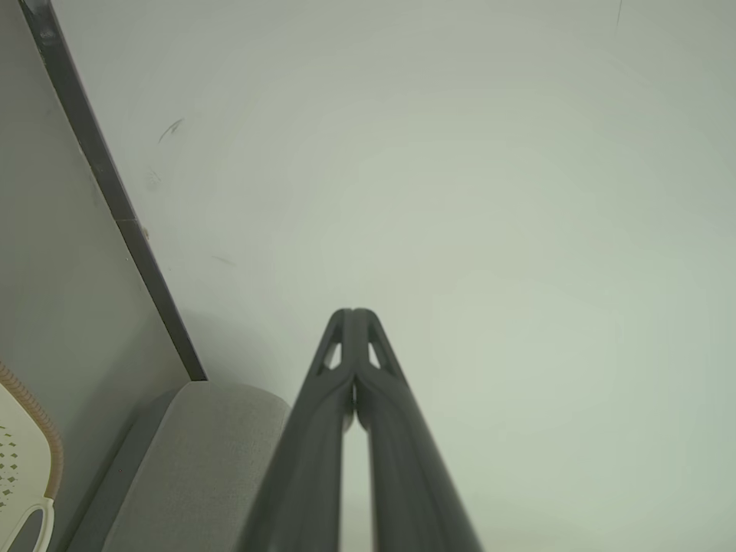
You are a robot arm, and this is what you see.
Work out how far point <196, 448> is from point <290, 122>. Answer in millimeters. Best guess: 616 mm.
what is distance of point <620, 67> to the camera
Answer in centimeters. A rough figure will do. 46 cm, roughly.
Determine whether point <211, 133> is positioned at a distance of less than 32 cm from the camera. no
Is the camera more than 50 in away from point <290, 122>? no
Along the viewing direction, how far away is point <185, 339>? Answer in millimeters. 864 mm or so.
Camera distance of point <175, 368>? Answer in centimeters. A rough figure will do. 98 cm or so.
